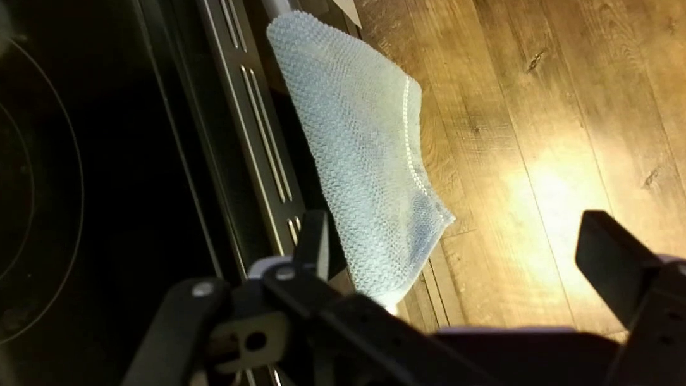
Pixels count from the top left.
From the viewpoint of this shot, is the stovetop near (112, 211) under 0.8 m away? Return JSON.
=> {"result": true}
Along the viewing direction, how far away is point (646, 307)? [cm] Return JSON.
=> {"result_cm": 9.2}
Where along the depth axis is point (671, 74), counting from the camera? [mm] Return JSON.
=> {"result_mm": 969}
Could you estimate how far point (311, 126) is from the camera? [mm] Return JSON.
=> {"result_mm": 336}
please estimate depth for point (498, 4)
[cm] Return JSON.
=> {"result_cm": 106.7}
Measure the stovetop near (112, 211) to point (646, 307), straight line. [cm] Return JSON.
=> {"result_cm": 30.4}
